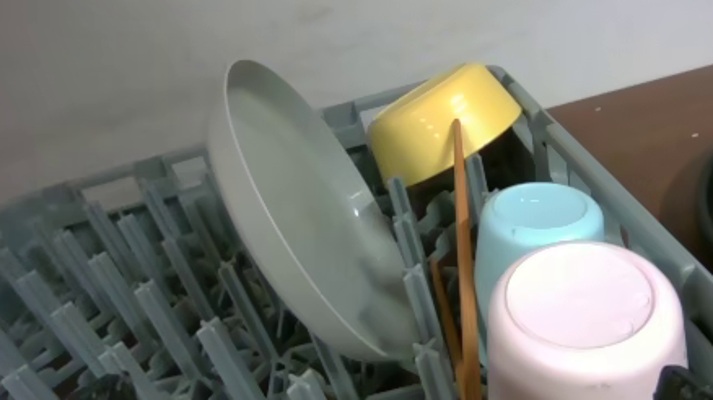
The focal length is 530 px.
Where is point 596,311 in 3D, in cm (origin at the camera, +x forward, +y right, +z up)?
(15.4, 7.3, -3.4)

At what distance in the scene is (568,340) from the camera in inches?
5.84

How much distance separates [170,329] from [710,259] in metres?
0.350

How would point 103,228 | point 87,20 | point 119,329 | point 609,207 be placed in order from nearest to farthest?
point 609,207 < point 119,329 < point 103,228 < point 87,20

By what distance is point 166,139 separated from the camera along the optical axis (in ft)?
2.049

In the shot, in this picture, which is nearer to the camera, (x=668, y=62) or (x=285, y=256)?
(x=285, y=256)

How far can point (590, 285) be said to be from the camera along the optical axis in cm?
16.3

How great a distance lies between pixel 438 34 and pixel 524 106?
8.81 inches

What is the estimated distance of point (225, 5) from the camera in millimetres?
561

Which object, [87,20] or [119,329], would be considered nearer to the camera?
[119,329]

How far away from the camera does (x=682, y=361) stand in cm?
15.1

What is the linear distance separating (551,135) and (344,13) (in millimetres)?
311

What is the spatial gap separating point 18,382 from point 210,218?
0.875ft

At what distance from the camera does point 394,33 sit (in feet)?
1.873

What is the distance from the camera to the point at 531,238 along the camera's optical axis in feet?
0.752

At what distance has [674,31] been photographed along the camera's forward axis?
56.6 cm

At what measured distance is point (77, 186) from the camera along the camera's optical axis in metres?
0.525

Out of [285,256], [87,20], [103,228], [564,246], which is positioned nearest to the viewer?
[564,246]

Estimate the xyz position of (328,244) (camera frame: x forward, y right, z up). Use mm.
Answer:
(336, -17, -28)

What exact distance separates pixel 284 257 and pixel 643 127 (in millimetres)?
434

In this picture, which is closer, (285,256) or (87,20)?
(285,256)

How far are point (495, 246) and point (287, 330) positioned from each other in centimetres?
18.3

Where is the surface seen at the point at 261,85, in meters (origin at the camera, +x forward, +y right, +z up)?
(0.327, -0.057, 0.069)
